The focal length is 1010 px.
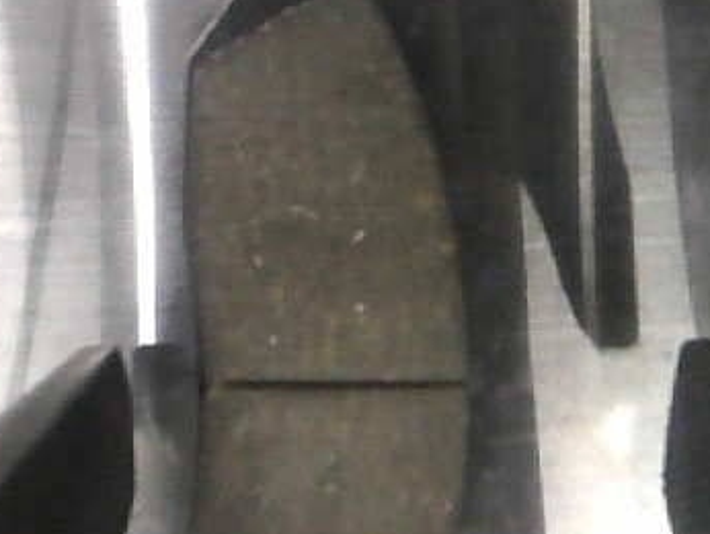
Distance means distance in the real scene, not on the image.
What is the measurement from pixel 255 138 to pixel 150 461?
46 mm

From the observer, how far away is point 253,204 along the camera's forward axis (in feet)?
0.41

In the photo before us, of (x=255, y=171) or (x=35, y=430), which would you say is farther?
(x=255, y=171)

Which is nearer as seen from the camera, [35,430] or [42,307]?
[35,430]

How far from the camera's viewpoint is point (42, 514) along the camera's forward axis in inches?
3.76

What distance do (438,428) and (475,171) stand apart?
0.110 feet

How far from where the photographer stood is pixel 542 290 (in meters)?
0.14

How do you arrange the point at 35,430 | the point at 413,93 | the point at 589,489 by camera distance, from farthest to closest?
the point at 589,489, the point at 413,93, the point at 35,430

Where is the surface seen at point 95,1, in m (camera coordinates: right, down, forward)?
(-0.035, -0.036, 0.134)

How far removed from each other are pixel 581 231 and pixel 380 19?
1.61 inches

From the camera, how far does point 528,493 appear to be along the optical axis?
143mm

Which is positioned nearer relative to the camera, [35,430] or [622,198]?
[35,430]

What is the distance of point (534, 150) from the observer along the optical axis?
0.440ft

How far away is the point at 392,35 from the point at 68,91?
0.148ft

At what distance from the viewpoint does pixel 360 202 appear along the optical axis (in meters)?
0.12

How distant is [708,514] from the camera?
0.11 metres

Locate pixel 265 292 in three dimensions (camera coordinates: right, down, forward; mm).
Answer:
(-11, 3, 128)

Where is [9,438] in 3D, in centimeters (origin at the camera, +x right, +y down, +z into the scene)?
(-3.1, 1.5, 9.7)

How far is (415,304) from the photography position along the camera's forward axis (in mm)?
128

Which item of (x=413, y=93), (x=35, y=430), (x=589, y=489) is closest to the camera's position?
(x=35, y=430)

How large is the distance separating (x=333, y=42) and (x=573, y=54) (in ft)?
0.11

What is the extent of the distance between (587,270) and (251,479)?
52 mm

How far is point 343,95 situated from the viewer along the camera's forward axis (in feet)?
0.41
